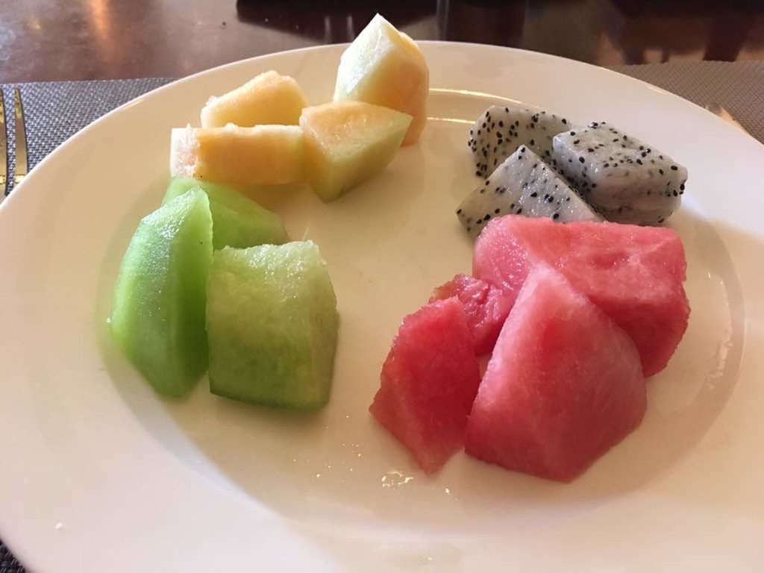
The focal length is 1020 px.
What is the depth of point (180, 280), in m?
0.276
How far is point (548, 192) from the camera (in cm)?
32.3
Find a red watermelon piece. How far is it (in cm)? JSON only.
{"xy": [598, 274], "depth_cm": 27.6}
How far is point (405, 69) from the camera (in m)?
0.340
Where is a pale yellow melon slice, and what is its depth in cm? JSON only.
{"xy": [239, 154], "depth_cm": 31.7}
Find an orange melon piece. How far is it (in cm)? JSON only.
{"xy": [386, 73], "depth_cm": 33.9}
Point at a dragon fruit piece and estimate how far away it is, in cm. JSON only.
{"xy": [523, 194], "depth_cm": 32.8}
